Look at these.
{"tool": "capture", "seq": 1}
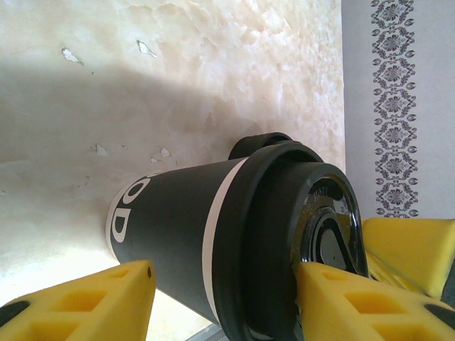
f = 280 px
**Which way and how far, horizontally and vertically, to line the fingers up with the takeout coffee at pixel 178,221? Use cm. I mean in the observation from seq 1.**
1.8 cm to the left, 0.7 cm up

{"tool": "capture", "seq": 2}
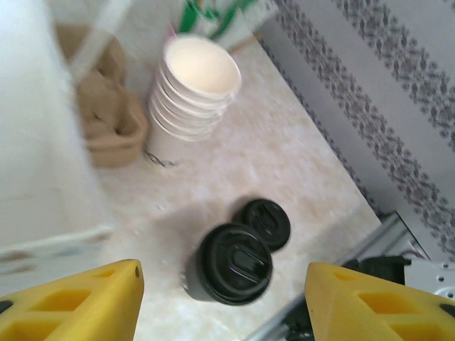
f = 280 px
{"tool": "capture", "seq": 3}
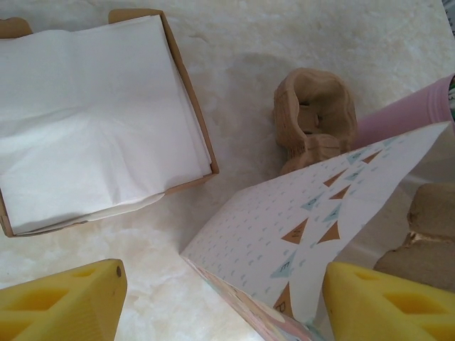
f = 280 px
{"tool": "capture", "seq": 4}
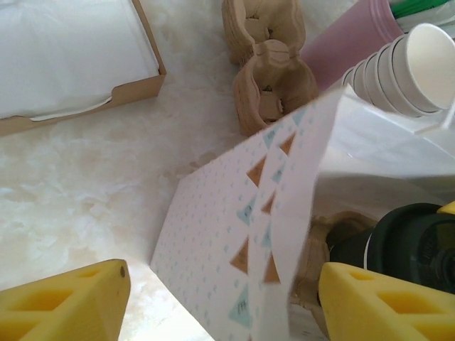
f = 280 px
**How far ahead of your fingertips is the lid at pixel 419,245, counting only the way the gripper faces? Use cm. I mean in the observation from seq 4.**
around 4.5 cm

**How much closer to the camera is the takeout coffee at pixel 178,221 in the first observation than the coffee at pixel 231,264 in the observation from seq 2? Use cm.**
17.3 cm

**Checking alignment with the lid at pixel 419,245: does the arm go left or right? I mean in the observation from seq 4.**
right

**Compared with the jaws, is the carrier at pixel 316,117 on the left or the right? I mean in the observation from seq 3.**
right

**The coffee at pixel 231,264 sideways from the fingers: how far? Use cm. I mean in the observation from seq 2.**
0.7 cm to the right

